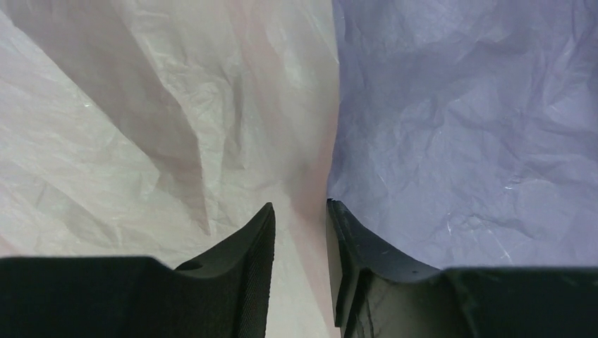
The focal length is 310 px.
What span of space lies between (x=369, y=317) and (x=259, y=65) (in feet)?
0.401

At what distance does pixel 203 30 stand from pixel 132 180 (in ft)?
0.284

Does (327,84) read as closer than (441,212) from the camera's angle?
Yes

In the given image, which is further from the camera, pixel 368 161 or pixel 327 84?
pixel 368 161

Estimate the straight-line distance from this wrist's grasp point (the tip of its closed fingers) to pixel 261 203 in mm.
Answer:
26

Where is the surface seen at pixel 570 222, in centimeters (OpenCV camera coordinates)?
(15.4, 3.1, 17.4)

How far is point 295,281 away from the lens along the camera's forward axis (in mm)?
184

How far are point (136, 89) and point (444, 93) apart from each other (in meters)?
0.159

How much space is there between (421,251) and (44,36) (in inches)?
9.17

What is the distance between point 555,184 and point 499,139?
43mm

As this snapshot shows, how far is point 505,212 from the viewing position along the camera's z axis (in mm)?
176

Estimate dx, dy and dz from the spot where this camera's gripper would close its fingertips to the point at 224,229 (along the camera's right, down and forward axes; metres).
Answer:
(-0.043, 0.014, 0.015)

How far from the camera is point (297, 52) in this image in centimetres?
14.6

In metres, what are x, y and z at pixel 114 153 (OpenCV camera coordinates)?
(-0.100, -0.008, 0.159)

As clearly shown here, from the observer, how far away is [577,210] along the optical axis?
17.2cm

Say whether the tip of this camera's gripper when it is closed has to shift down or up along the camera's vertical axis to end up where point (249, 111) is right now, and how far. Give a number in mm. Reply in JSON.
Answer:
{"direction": "up", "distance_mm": 48}

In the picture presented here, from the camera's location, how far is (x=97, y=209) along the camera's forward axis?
16.6 centimetres

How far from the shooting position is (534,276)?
33 mm

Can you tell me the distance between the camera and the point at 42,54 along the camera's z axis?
5.90 inches

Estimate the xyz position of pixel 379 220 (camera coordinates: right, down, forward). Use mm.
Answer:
(45, 30, 180)

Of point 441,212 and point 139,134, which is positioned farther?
point 441,212

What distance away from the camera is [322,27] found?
0.145 m

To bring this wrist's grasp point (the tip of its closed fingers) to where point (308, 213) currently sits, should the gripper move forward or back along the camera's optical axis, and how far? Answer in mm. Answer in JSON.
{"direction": "forward", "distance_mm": 21}

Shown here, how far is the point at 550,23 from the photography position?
149 millimetres

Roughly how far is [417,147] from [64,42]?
7.43 inches
